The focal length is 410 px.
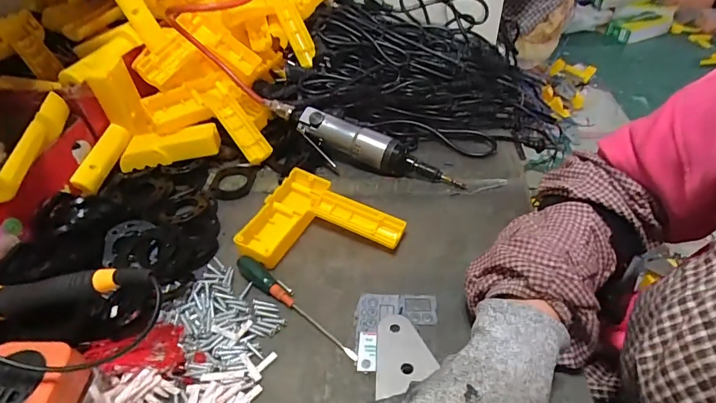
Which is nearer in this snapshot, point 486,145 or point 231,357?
point 231,357

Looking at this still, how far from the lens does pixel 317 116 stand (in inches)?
19.47

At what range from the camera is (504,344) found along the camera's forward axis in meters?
0.26

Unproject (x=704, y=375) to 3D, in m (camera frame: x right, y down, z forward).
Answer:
(0.181, 0.091, 0.213)

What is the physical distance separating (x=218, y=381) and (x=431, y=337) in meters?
0.17

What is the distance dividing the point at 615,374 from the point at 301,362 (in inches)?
12.68

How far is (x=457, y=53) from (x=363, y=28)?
145 millimetres

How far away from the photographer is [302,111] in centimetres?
51.7

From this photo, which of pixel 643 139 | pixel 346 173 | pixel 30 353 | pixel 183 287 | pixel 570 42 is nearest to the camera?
pixel 30 353

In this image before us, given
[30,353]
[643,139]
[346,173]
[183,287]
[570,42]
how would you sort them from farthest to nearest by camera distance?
[570,42] > [346,173] > [183,287] > [643,139] > [30,353]

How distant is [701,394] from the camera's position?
0.697 feet

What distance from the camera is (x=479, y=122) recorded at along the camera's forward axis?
1.804ft

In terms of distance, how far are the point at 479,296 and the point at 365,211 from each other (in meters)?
0.15

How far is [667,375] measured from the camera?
0.23 m

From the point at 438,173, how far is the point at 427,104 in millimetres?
125

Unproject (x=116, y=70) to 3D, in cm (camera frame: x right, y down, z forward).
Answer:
(-27.6, -15.0, 46.4)

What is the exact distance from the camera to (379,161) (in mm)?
490

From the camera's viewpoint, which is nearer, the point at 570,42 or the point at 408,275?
the point at 408,275

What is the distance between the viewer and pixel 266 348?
0.34 metres

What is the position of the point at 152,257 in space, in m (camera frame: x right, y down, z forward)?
(-0.207, 0.056, 0.410)

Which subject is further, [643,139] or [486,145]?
[486,145]

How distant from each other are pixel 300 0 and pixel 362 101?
188 mm

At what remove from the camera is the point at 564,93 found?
184.4 centimetres
